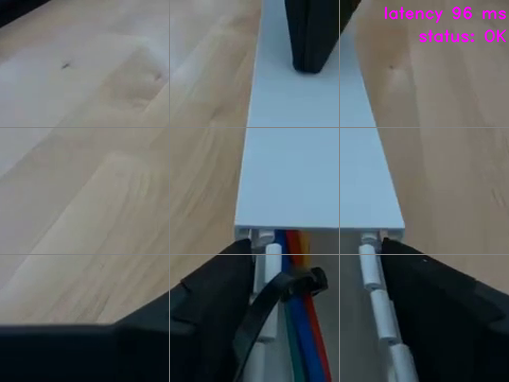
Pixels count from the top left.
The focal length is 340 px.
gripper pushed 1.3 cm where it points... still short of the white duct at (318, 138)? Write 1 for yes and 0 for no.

1

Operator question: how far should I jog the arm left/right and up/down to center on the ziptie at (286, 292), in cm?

Left 1.1 cm, down 0.6 cm.

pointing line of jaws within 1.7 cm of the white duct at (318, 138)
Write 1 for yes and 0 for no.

0

